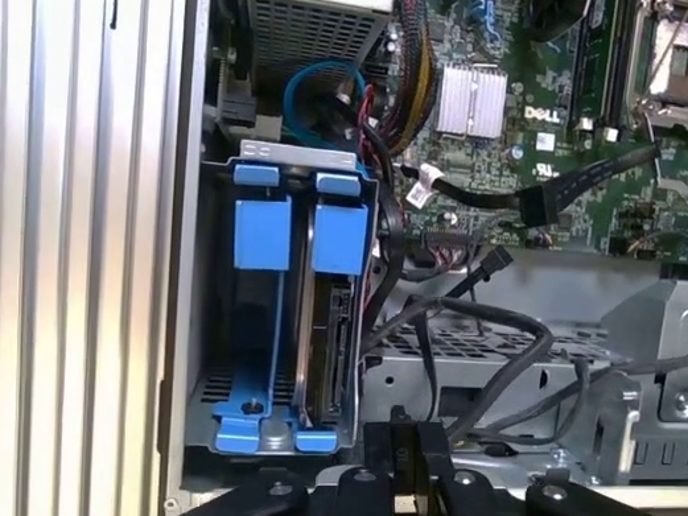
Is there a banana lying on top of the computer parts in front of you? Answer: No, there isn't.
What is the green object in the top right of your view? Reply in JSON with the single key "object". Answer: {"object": "motherboard"}
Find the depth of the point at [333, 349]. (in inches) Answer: about 8.4 inches
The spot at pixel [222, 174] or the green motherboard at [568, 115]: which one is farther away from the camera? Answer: the green motherboard at [568, 115]
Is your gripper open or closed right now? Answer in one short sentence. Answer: My gripper looks closed or very nearly closed.
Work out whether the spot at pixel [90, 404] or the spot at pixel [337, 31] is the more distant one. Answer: the spot at pixel [90, 404]
